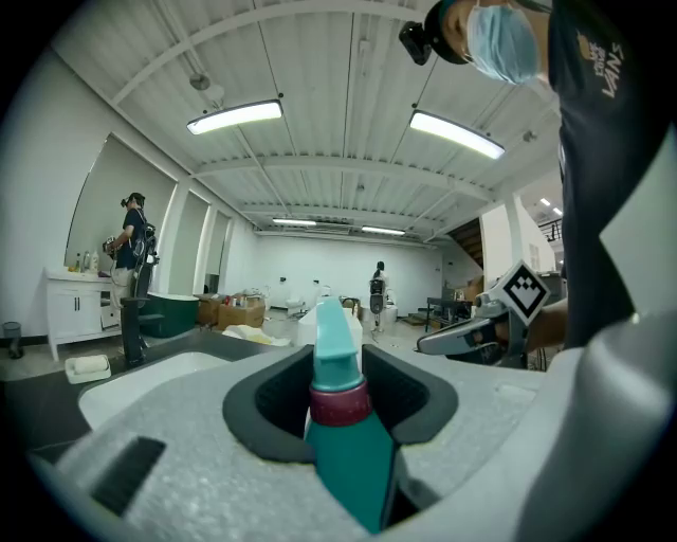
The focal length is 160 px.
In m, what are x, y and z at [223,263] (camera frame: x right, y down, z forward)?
(-3.048, -0.139, 3.704)

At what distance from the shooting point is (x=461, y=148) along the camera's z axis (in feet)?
5.142

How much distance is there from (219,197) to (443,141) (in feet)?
14.862

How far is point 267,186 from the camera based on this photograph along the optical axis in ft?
9.836

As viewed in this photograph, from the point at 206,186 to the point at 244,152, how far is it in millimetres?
1291

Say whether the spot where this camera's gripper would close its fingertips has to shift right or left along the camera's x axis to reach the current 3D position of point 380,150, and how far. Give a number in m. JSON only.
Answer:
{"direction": "right", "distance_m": 0.586}

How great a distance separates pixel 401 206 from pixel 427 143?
184.4 centimetres

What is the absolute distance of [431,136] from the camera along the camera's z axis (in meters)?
1.521

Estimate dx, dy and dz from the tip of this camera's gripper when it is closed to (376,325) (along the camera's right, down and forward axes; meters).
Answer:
(0.892, 1.333, 3.575)

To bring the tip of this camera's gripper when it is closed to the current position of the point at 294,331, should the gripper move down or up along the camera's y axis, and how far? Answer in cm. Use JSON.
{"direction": "down", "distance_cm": 129.8}

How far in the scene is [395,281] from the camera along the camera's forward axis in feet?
16.764

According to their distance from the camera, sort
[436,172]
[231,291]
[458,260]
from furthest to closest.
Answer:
[458,260], [231,291], [436,172]

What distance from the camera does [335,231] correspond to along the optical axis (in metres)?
4.853

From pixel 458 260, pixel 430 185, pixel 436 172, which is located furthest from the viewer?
pixel 458 260

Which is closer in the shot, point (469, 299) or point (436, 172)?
point (436, 172)

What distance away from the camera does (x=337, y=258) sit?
509.0cm

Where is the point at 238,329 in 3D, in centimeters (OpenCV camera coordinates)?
(-142.3, 87.4, 197.2)

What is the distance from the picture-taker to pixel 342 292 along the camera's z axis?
5.032 meters

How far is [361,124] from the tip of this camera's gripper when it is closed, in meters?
2.323

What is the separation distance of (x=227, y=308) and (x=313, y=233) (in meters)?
3.263

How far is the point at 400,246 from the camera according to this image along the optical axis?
202.37 inches

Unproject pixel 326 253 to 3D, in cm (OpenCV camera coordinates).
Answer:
(-40.0, -47.6, 508.9)

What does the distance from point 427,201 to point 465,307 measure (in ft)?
7.812

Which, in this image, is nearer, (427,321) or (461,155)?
(461,155)

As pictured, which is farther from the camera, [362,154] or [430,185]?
[430,185]

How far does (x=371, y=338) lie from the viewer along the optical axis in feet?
10.728

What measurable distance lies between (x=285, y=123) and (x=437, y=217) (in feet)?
12.823
